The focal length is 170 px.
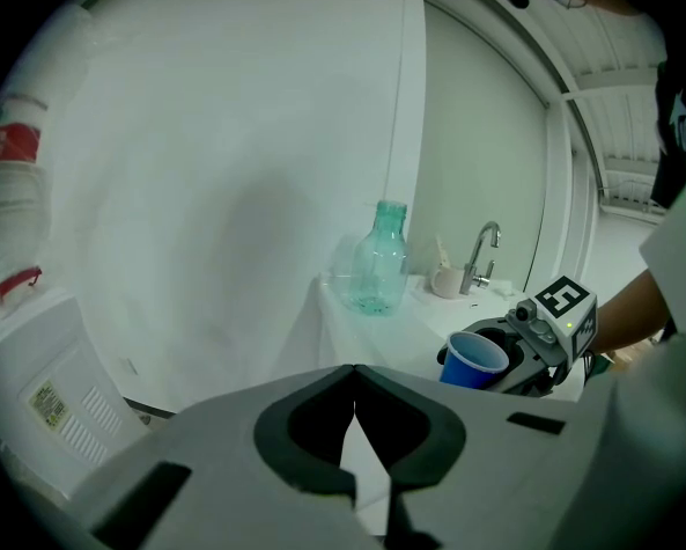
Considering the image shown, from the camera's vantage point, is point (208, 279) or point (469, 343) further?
point (208, 279)

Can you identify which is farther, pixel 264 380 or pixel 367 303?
pixel 264 380

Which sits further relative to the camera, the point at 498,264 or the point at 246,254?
the point at 498,264

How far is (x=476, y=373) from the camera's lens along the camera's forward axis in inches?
5.18

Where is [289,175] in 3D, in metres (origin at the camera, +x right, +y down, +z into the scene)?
(-0.132, -0.244, 0.389)

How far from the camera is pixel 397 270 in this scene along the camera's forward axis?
0.361 m

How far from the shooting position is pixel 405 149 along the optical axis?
42.2cm

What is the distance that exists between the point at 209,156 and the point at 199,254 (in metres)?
0.249

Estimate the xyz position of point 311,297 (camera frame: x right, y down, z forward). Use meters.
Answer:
(-0.089, 0.062, 0.488)

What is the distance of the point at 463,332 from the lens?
0.180 metres

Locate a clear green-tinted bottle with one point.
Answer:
(377,264)

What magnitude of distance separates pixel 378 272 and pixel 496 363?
258mm

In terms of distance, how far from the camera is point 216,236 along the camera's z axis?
0.390 meters

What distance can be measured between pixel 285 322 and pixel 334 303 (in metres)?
0.221

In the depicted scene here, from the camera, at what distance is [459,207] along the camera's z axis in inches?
25.32

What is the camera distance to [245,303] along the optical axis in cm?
45.3

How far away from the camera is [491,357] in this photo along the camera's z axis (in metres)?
0.155

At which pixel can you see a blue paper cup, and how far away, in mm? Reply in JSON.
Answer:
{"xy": [478, 359], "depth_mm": 166}

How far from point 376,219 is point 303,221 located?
0.186 metres
